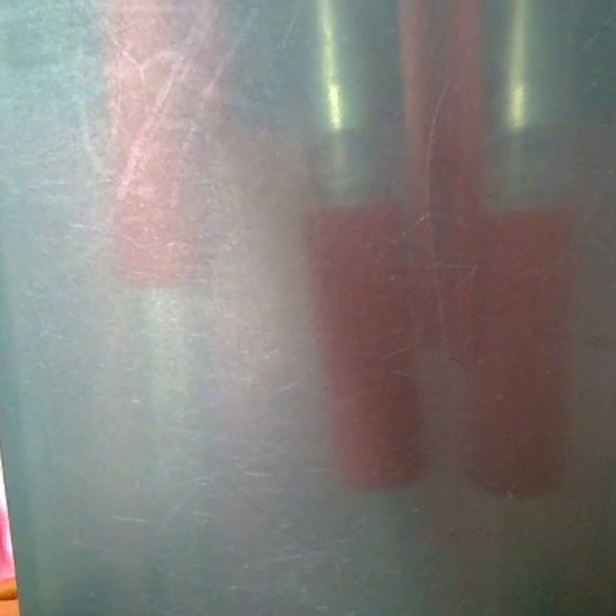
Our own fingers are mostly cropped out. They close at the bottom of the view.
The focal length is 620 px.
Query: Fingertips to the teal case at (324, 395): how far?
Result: The distance from the fingertips to the teal case at (324, 395) is 4.8 cm.
